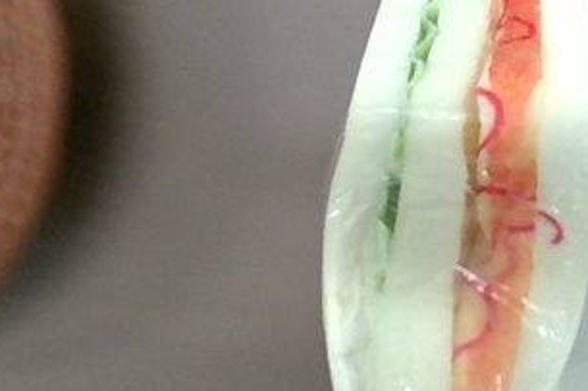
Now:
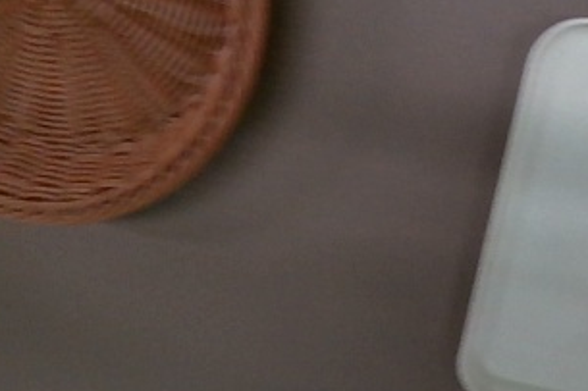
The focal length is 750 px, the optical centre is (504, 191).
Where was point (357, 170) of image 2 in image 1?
[224, 259]
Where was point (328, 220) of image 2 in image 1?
[194, 327]
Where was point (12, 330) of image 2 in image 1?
out of view
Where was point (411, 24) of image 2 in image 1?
[274, 65]
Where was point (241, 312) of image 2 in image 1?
out of view
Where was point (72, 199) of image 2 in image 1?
out of view
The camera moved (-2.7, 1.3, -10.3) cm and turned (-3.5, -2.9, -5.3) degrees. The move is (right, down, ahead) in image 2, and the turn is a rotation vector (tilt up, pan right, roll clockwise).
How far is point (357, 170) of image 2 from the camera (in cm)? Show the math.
Same point in image 1: (224, 259)
Lens distortion: small
With the camera's turn undone = (224, 259) rotated by (3.5, 2.9, 5.3) degrees = (264, 188)
Parallax in x = 264 - 357 = -93 px
Pixels from centre = 264 - 504 = -240 px
Depth = (focal length * move right - pixels from centre * move ahead) / parallax = (750 * (-2.7) - (-240) * (-10.3)) / (-93) = (-2025 - 2472) / (-93) = -4497 / (-93) = 48.4 cm
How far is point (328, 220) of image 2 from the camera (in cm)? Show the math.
Same point in image 1: (194, 327)
Lens distortion: small
With the camera's turn undone = (194, 327) rotated by (3.5, 2.9, 5.3) degrees = (231, 251)
Parallax in x = 231 - 328 = -97 px
Pixels from centre = 231 - 504 = -273 px
Depth = (focal length * move right - pixels from centre * move ahead) / parallax = (750 * (-2.7) - (-273) * (-10.3)) / (-97) = (-2025 - 2811.9) / (-97) = -4836.9 / (-97) = 49.9 cm
